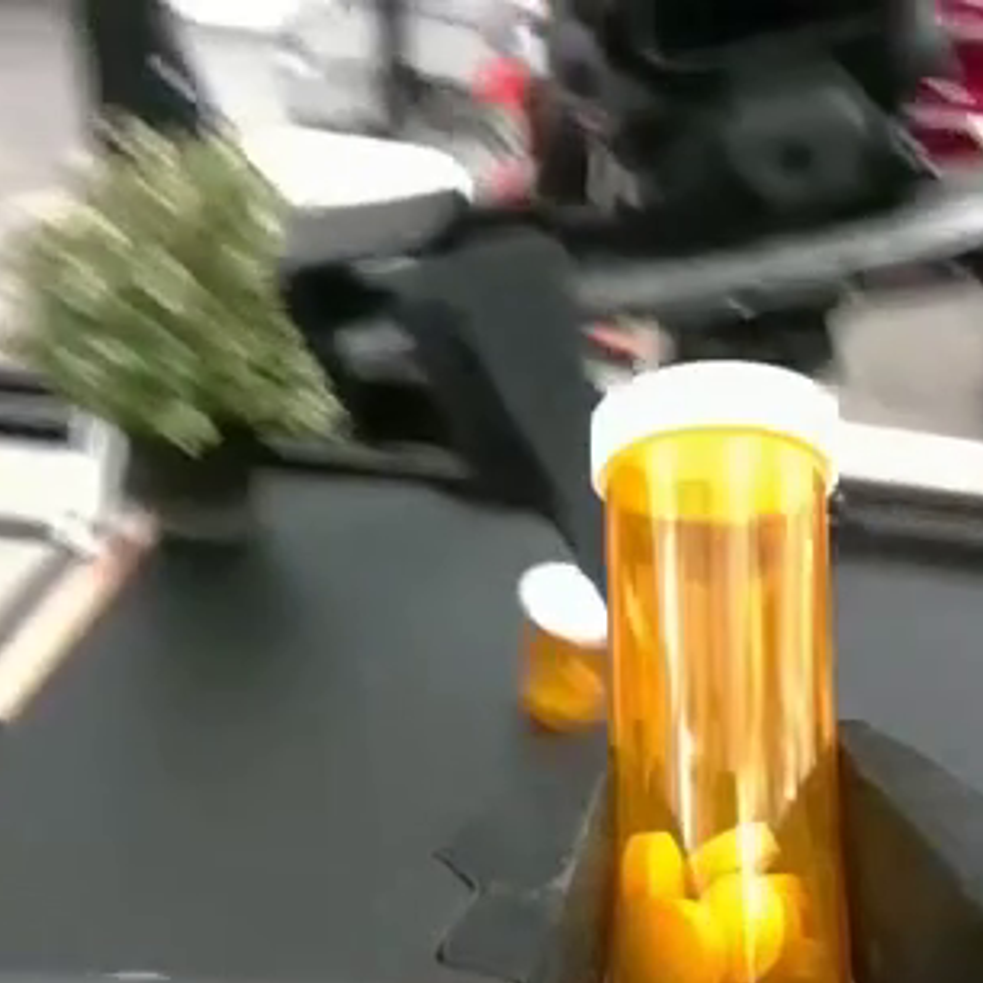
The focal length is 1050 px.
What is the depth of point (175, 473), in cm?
57.4
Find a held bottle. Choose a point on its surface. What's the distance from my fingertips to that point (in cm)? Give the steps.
Where the fingertips would meet: pixel (713, 761), depth ≈ 10.9 cm
Held bottle: pixel (711, 708), depth ≈ 9.6 cm
Forward = object depth - fingertip depth = 9.6 - 10.9 = -1.3 cm
Right of the fingertips ≈ -0.1 cm
Down from the fingertips ≈ -0.7 cm
Total distance = √(forward² + right² + down²) = √((-1.3)² + (-0.1)² + (-0.7)²) = 1.5 cm
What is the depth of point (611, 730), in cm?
10.2
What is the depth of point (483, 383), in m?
0.18
